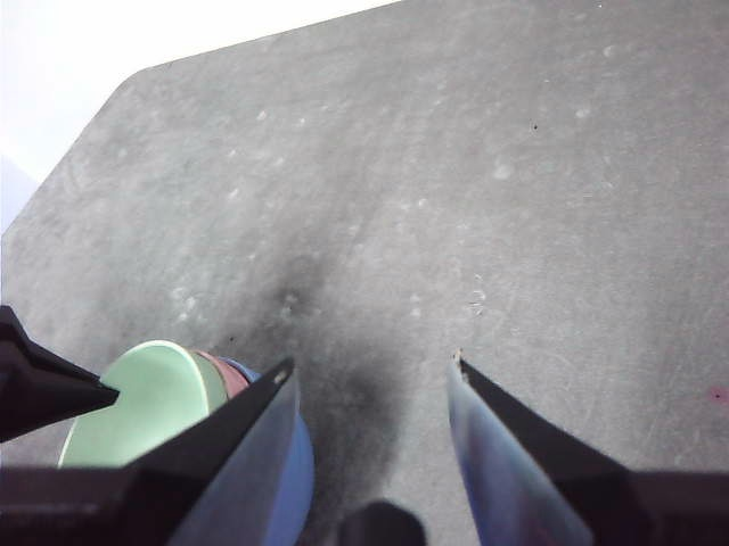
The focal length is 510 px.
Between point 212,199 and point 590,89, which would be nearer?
point 590,89

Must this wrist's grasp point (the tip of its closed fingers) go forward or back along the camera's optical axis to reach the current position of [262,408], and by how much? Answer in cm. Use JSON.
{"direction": "back", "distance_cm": 2.5}

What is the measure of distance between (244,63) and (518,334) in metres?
0.635

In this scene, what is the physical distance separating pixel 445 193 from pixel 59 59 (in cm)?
84.3

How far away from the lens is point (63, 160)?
0.858m

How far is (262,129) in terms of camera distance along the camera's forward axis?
0.658 meters

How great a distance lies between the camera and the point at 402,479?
34.0 centimetres

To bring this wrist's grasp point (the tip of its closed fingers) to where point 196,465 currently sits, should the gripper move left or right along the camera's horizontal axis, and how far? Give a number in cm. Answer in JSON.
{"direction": "left", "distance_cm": 2.8}

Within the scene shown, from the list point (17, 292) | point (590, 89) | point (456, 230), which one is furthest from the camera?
point (17, 292)

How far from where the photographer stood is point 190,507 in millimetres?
70

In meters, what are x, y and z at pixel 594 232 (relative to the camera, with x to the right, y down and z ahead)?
(0.163, -0.029, 0.382)

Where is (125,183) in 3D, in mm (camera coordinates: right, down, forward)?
(-345, -123, 718)

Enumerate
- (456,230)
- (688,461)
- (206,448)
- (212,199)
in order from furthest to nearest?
(212,199), (456,230), (688,461), (206,448)

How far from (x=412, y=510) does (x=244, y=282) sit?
0.276 m

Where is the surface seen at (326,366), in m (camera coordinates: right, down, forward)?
(-0.038, 0.077, 0.412)

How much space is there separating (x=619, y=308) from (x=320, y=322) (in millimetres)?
232

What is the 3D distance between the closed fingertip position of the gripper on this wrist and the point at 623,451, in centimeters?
23.6

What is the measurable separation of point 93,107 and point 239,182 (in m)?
0.539

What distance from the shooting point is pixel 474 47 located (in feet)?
1.885

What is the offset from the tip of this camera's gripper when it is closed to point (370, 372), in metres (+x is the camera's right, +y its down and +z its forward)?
(-0.003, 0.048, 0.270)

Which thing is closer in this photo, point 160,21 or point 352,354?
point 352,354

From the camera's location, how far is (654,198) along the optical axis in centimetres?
37.7

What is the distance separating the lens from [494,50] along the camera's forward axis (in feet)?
1.823

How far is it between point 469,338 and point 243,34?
680mm

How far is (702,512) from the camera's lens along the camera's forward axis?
53 millimetres

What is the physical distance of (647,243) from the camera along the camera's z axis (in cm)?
36.0

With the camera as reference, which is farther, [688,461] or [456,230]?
[456,230]
